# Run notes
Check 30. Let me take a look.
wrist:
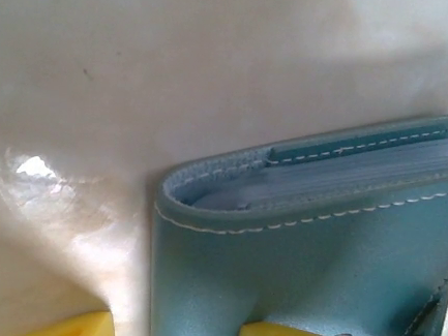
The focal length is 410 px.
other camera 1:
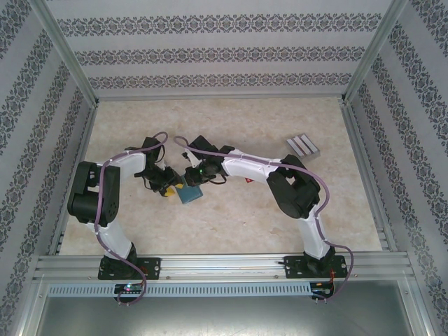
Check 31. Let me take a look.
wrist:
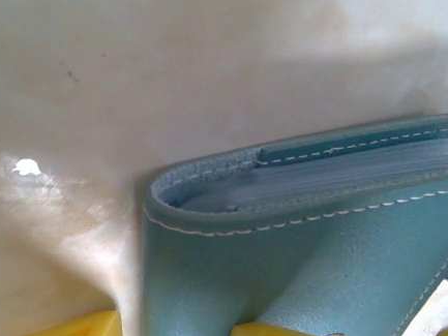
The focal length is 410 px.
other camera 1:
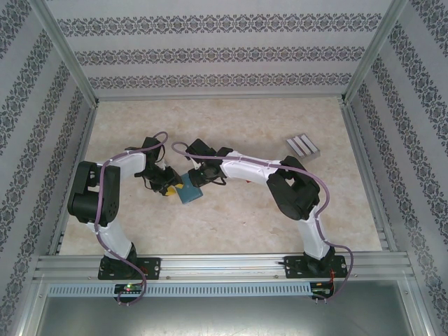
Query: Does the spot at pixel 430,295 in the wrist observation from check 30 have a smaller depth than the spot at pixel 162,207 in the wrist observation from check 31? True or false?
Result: False
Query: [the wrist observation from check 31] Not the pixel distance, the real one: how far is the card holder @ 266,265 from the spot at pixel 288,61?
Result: 35 mm
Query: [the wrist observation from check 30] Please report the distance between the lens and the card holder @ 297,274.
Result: 78 mm
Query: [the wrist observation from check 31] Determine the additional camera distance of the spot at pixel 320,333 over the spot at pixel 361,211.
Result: 25 mm
